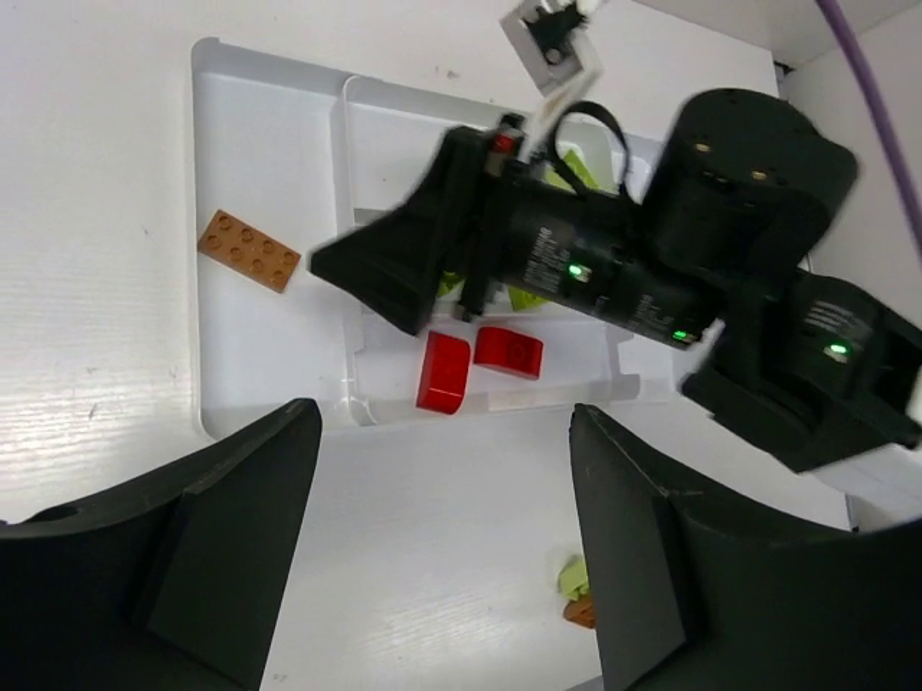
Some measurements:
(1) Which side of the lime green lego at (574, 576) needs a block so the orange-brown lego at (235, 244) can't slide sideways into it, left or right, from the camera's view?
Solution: Left.
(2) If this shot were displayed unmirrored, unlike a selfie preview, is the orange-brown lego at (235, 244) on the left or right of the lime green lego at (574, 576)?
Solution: Left.
